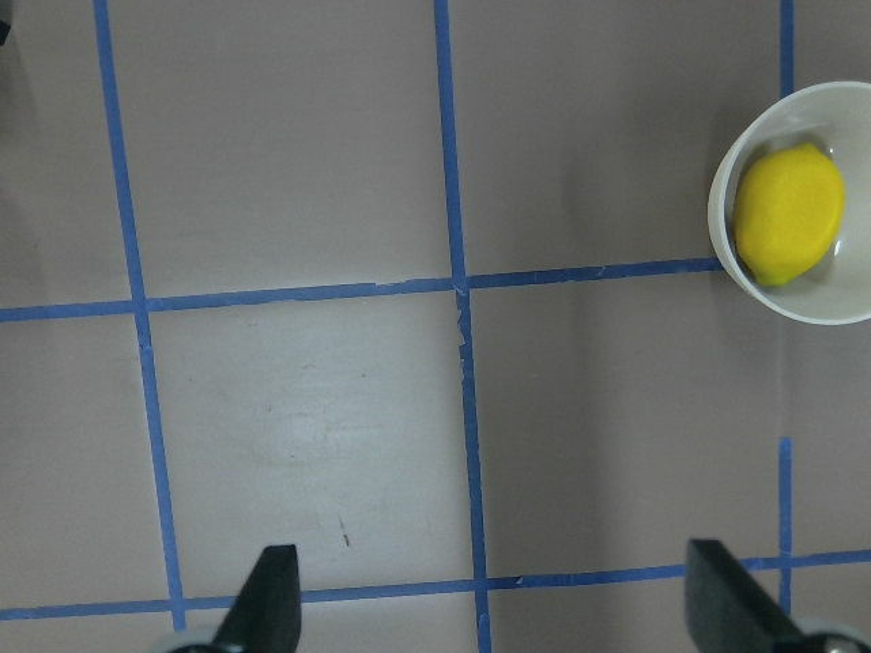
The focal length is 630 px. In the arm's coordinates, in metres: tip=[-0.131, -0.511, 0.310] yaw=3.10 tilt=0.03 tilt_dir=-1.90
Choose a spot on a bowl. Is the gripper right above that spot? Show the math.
Bowl: at (826, 116)
Going straight down, the gripper lands at: (455, 370)
Gap right in the picture ≈ 0.250 m
Gap up in the picture ≈ 0.174 m
Picture right, in the arm's axes = (cos(yaw), sin(yaw)) = (cos(3.10), sin(3.10)) = (-0.999, 0.042)
Picture up, in the arm's axes = (-sin(yaw), cos(yaw)) = (-0.042, -0.999)
Move = gap right · picture right + gap up · picture up = 0.250 · (-0.999, 0.042) + 0.174 · (-0.042, -0.999) = (-0.257, -0.163) m
Goal = tip + move = (-0.131, -0.511) + (-0.257, -0.163) = (-0.388, -0.674) m
Length of the move = √((-0.257)² + (-0.163)²) = 0.304 m
Lined up (within 0.02 m)? 0.304 ≥ 0.02, so no
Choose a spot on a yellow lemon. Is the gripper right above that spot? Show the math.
Yellow lemon: at (791, 191)
Going straight down, the gripper lands at: (455, 370)
Gap right in the picture ≈ 0.216 m
Gap up in the picture ≈ 0.121 m
Picture right, in the arm's axes = (cos(yaw), sin(yaw)) = (cos(3.10), sin(3.10)) = (-0.999, 0.042)
Picture up, in the arm's axes = (-sin(yaw), cos(yaw)) = (-0.042, -0.999)
Move = gap right · picture right + gap up · picture up = 0.216 · (-0.999, 0.042) + 0.121 · (-0.042, -0.999) = (-0.221, -0.112) m
Goal = tip + move = (-0.131, -0.511) + (-0.221, -0.112) = (-0.352, -0.623) m
Length of the move = √((-0.221)² + (-0.112)²) = 0.248 m
Lined up (within 0.02 m)? 0.248 ≥ 0.02, so no
